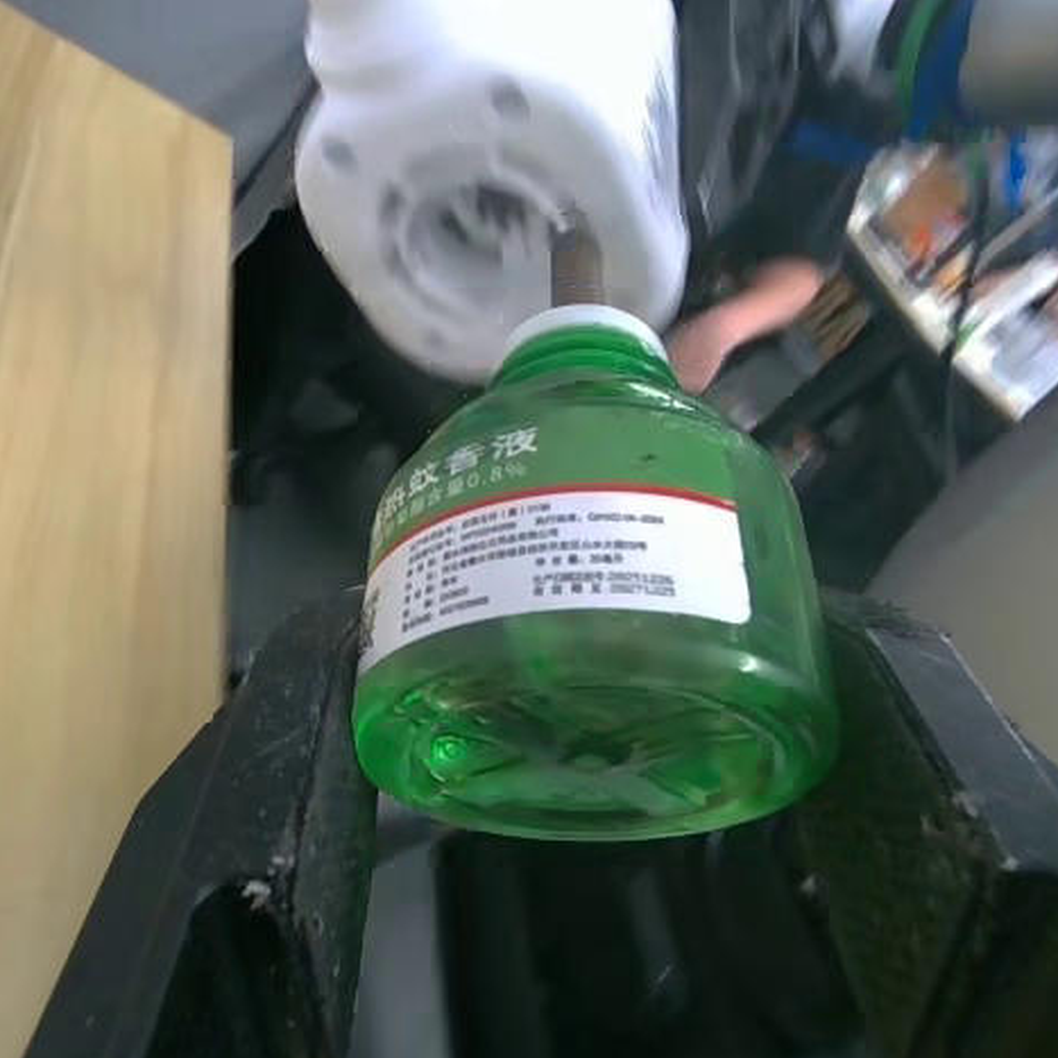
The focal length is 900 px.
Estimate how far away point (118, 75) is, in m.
0.494
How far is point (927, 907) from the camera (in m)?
0.063
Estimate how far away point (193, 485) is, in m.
0.359
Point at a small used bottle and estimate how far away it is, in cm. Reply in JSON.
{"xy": [590, 664], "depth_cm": 6.3}
